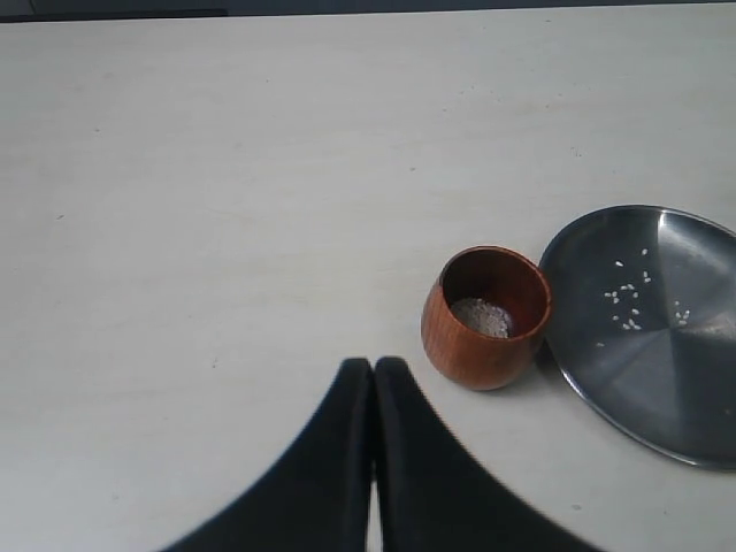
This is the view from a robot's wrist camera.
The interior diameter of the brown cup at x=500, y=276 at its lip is 6.4 cm.
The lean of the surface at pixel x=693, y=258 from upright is 72 deg.
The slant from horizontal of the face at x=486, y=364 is 85 deg.
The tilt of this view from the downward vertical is 32 deg.
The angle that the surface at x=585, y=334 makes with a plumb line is 79 deg.
